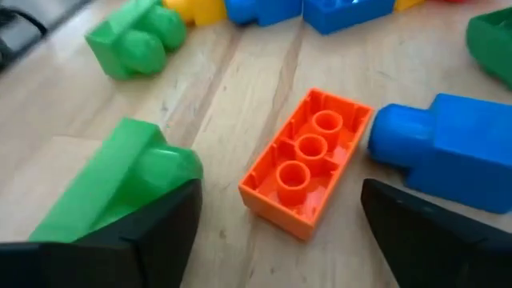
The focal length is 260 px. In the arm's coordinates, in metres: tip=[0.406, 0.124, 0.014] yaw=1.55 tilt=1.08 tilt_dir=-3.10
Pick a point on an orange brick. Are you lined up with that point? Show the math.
Orange brick: pixel (308, 160)
Going straight down, the gripper lands at: (282, 189)
Error right in the image ≈ 0.011 m
Error up in the image ≈ 0.005 m
Image right, in the arm's axes = (cos(yaw), sin(yaw)) = (cos(1.55), sin(1.55)) = (0.021, 1.000)
Image up, in the arm's axes = (-sin(yaw), cos(yaw)) = (-1.000, 0.021)
Move = error right · image right + error up · image up = 0.011 · (0.021, 1.000) + 0.005 · (-1.000, 0.021) = (-0.005, 0.011) m
New position = tip + move = (0.406, 0.124) + (-0.005, 0.011) = (0.401, 0.135) m
Length of the move = √((-0.005)² + 0.011²) = 0.012 m
Lined up (within 0.02 m)? 0.012 < 0.02, so yes
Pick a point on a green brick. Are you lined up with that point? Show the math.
Green brick: pixel (112, 184)
Going straight down, the gripper lands at: (282, 189)
Error right in the image ≈ -0.063 m
Error up in the image ≈ -0.005 m
Image right, in the arm's axes = (cos(yaw), sin(yaw)) = (cos(1.55), sin(1.55)) = (0.021, 1.000)
Image up, in the arm's axes = (-sin(yaw), cos(yaw)) = (-1.000, 0.021)
Move = error right · image right + error up · image up = -0.063 · (0.021, 1.000) + (-0.005) · (-1.000, 0.021) = (0.004, -0.063) m
New position = tip + move = (0.406, 0.124) + (0.004, -0.063) = (0.410, 0.061) m
Length of the move = √(0.004² + (-0.063)²) = 0.063 m
Lined up (within 0.02 m)? 0.063 ≥ 0.02, so no
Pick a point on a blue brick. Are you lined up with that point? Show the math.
Blue brick: pixel (456, 156)
Going straight down, the gripper lands at: (282, 189)
Error right in the image ≈ 0.064 m
Error up in the image ≈ 0.001 m
Image right, in the arm's axes = (cos(yaw), sin(yaw)) = (cos(1.55), sin(1.55)) = (0.021, 1.000)
Image up, in the arm's axes = (-sin(yaw), cos(yaw)) = (-1.000, 0.021)
Move = error right · image right + error up · image up = 0.064 · (0.021, 1.000) + 0.001 · (-1.000, 0.021) = (0.000, 0.064) m
New position = tip + move = (0.406, 0.124) + (0.000, 0.064) = (0.406, 0.188) m
Length of the move = √(0.000² + 0.064²) = 0.064 m
Lined up (within 0.02 m)? 0.064 ≥ 0.02, so no
